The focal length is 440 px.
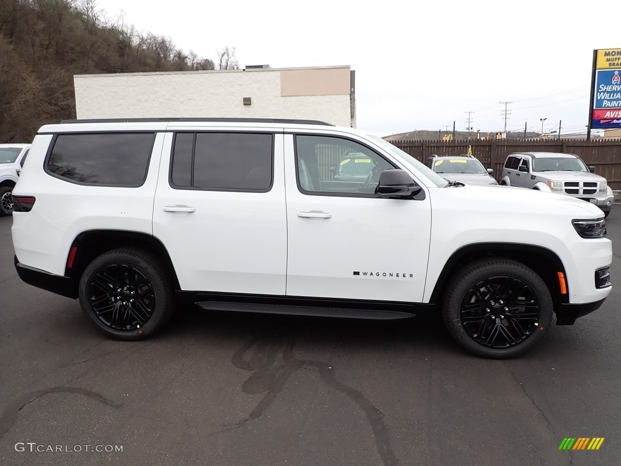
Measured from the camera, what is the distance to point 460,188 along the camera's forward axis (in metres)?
3.86

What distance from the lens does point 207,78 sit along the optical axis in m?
22.8

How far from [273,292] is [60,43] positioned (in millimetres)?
44797

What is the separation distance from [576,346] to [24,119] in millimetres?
32775

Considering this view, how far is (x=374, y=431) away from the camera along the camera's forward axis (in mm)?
2756

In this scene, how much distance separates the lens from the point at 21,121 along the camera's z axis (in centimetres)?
2773

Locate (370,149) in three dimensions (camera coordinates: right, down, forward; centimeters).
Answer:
(51, -71, 375)

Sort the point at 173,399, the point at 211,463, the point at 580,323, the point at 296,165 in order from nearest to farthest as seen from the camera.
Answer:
the point at 211,463 < the point at 173,399 < the point at 296,165 < the point at 580,323

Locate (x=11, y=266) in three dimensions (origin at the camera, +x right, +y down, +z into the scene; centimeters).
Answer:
(-475, 53, 698)

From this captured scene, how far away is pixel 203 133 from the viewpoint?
12.8 ft

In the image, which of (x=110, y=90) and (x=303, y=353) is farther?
(x=110, y=90)

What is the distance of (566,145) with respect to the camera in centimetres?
1800

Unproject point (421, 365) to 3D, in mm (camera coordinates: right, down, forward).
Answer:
(912, 1092, 3623)

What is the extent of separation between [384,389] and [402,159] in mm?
1854

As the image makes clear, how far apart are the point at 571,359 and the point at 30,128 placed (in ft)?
110

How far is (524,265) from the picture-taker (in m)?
3.57

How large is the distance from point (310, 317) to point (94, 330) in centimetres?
221

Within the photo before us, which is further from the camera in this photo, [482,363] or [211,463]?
[482,363]

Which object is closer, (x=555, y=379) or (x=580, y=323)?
(x=555, y=379)

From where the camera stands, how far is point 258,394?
318 centimetres

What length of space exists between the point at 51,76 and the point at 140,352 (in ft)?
123

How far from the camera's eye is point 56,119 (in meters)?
33.4

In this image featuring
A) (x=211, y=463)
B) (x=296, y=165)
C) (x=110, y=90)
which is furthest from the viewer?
(x=110, y=90)
